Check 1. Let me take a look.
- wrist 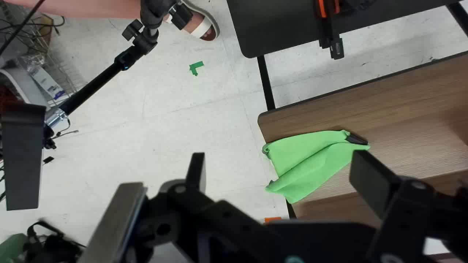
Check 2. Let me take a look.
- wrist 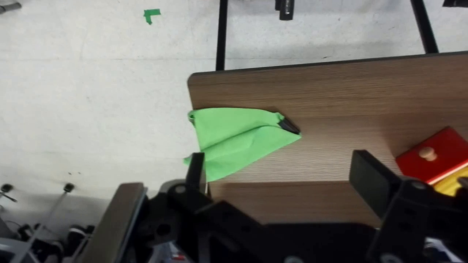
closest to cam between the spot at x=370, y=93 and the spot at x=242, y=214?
The spot at x=242, y=214
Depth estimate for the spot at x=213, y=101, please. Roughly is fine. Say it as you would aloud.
Fifty-eight centimetres
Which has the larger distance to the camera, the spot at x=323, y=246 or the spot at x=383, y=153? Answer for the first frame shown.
The spot at x=383, y=153
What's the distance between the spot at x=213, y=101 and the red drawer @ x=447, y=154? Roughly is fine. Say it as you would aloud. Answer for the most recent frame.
Forty-seven centimetres
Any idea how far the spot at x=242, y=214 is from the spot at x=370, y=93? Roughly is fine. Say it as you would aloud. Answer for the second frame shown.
Forty-nine centimetres
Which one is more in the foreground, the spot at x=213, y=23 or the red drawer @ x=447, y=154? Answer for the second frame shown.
The red drawer @ x=447, y=154
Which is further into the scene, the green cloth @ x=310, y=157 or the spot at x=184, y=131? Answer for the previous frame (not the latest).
The spot at x=184, y=131
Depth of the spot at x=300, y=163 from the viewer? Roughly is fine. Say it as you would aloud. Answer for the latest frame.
Sixty-two centimetres
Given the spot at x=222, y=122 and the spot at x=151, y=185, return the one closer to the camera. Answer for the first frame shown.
The spot at x=222, y=122
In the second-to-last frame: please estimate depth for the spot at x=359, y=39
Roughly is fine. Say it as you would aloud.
One hundred thirty-one centimetres
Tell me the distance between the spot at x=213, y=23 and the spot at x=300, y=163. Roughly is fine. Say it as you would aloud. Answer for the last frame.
Ninety-five centimetres
